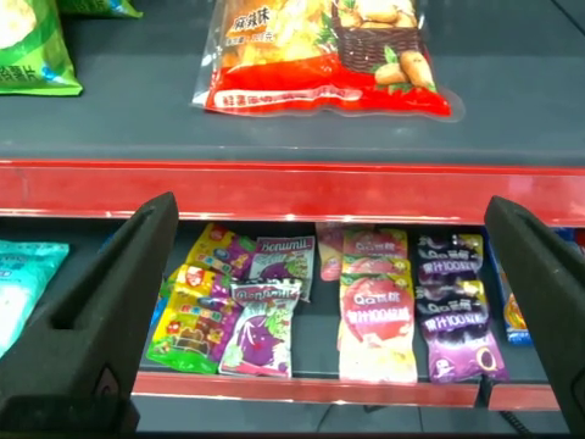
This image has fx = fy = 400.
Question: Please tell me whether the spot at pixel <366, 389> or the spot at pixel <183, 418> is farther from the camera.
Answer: spot at pixel <183, 418>

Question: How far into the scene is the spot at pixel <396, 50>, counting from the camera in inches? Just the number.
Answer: 10.8

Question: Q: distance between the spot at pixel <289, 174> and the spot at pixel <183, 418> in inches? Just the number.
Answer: 31.9

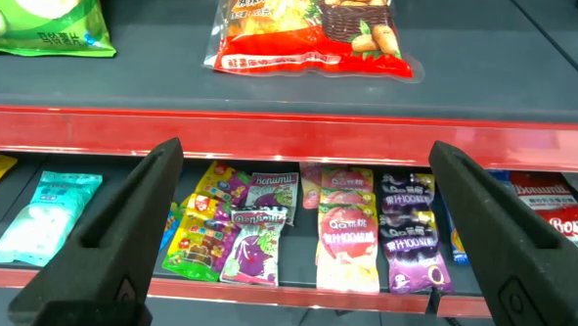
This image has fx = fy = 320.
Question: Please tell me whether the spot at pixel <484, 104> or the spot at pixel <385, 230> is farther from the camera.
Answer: spot at pixel <385, 230>

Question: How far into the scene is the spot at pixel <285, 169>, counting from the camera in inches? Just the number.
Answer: 28.9

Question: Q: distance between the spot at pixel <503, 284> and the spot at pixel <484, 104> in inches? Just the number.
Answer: 8.8

